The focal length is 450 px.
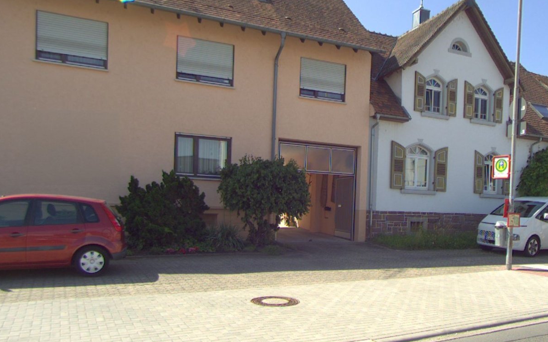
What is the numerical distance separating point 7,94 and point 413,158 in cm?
1328

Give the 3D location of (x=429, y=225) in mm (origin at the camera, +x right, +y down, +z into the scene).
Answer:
(6127, 2065, 17139)

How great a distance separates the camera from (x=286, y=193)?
1243 cm

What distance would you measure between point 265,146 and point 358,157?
3573 millimetres

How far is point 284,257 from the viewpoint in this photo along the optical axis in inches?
466

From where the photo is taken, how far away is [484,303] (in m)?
6.88

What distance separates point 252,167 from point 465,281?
6.13 metres

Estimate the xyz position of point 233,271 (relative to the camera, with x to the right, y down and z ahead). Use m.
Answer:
(-0.86, 2.08, 9.70)

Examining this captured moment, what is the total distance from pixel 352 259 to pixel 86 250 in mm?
6356

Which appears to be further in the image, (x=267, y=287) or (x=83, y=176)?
(x=83, y=176)

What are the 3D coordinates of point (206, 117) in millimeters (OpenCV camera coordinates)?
(-2054, -1590, 14576)

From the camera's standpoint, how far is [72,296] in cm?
713

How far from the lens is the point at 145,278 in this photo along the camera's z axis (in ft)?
28.3

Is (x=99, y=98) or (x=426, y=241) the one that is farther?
(x=426, y=241)

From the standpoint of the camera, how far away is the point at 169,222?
12.3m

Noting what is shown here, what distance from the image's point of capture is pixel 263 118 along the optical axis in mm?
15160

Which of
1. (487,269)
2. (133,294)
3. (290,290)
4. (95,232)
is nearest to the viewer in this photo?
(133,294)

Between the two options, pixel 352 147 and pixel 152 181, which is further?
pixel 352 147

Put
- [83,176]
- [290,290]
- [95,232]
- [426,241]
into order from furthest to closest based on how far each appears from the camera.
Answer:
[426,241]
[83,176]
[95,232]
[290,290]

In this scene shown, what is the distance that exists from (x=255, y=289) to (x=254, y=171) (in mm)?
4840

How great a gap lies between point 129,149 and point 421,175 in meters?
10.8

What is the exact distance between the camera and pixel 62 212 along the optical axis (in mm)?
8573

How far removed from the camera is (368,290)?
7.86m
